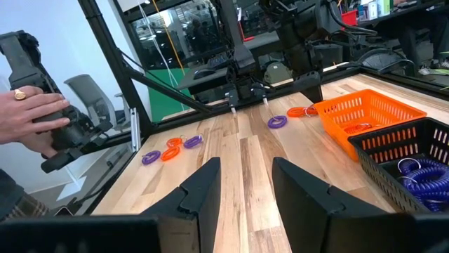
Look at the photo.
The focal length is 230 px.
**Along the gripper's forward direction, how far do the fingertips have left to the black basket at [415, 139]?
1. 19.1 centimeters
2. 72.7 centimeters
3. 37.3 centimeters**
1. 19.1 centimeters

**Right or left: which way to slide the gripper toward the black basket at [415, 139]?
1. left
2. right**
2. right

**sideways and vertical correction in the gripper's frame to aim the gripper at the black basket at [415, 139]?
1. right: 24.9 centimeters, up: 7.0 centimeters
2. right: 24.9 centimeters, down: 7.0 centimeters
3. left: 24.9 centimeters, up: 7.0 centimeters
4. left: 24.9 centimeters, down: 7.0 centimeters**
2. right: 24.9 centimeters, down: 7.0 centimeters

